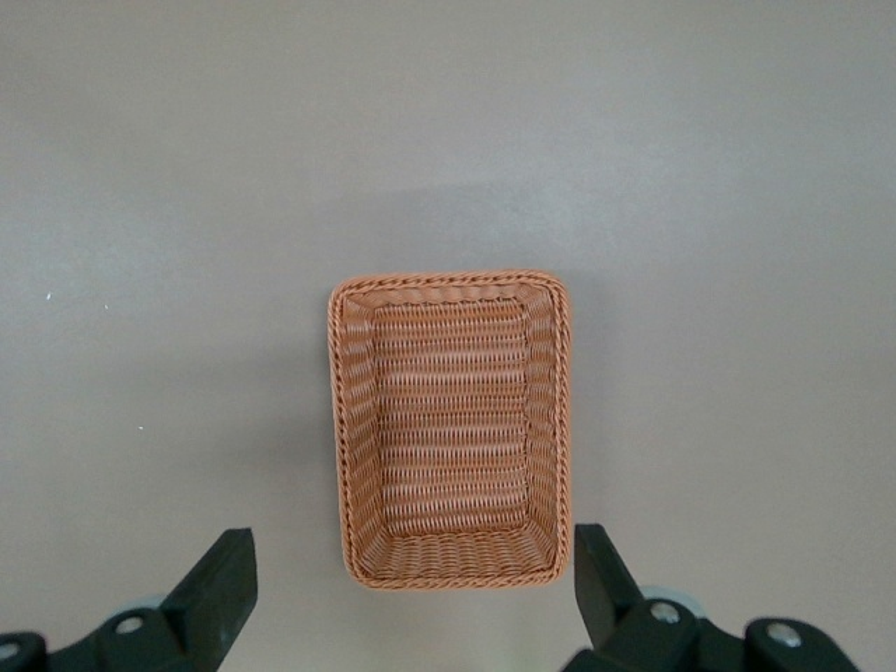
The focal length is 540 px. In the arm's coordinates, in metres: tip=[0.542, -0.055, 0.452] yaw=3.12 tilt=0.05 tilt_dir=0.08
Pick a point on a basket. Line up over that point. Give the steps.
Basket: at (450, 363)
Spot straight below the gripper: (457, 343)
Error right in the picture ≈ -0.009 m
Error up in the picture ≈ -0.022 m
Picture right, in the arm's axes = (cos(yaw), sin(yaw)) = (cos(3.12), sin(3.12)) = (-1.000, 0.022)
Picture up, in the arm's axes = (-sin(yaw), cos(yaw)) = (-0.022, -1.000)
Move = error right * picture right + error up * picture up = -0.009 * (-1.000, 0.022) + (-0.022) * (-0.022, -1.000) = (0.009, 0.022) m
Goal = tip + move = (0.542, -0.055) + (0.009, 0.022) = (0.551, -0.033) m
Distance to move = sqrt(0.009^2 + 0.022^2) = 0.024 m
Lined up before moving (within 0.02 m)? 0.024 >= 0.02, so no
